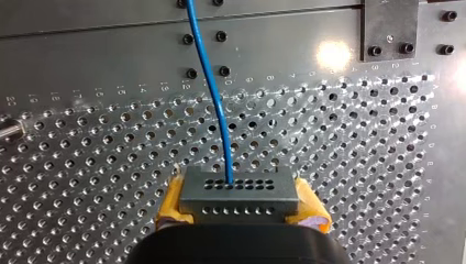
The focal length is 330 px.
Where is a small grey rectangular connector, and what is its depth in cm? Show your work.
Pixel: (257, 200)
Endpoints: (180, 195), (297, 195)
Apparent span = 297 − 180 = 117 px
Physical span ≈ 4.1 cm
Depth = focal length × physical span / apparent span = 330 × 4.1 / 117 = 11.6 cm
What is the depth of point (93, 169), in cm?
32.6
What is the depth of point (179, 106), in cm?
31.5
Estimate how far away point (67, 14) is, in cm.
28.8
